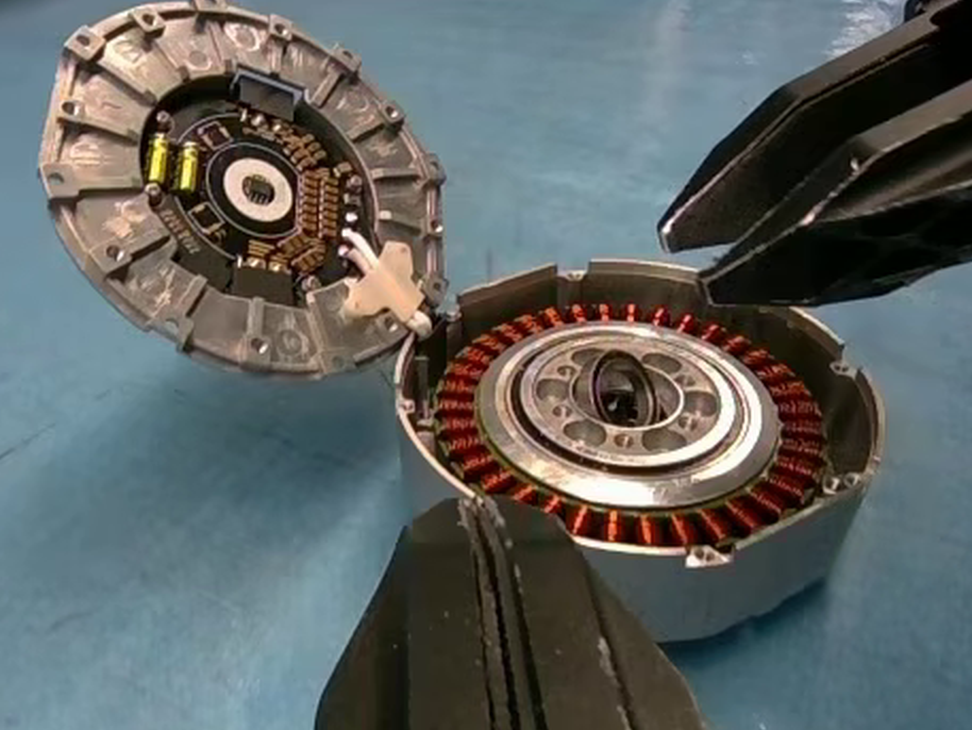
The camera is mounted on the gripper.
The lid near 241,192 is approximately 8.8 cm in width.
